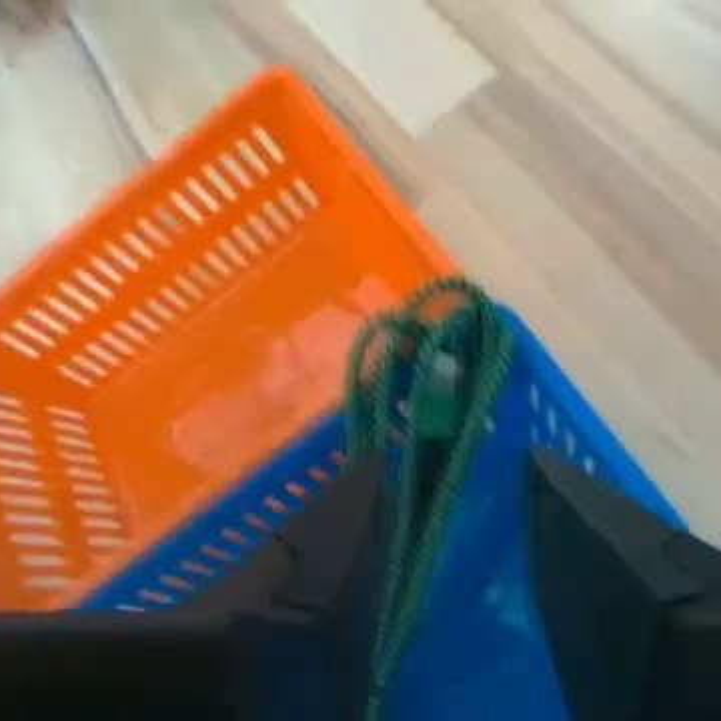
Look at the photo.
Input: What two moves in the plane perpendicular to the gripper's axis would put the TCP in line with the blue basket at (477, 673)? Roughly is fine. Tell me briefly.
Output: Move the gripper 11 mm right and 82 mm down.
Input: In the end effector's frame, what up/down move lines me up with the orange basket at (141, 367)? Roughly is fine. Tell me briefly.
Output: Go 33 mm down.
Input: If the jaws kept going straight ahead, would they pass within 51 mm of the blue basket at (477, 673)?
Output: No.
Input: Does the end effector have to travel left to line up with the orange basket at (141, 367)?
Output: Yes.
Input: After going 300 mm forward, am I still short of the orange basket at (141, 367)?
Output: No.
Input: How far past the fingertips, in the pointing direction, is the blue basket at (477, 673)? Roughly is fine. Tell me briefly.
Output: 37 mm.
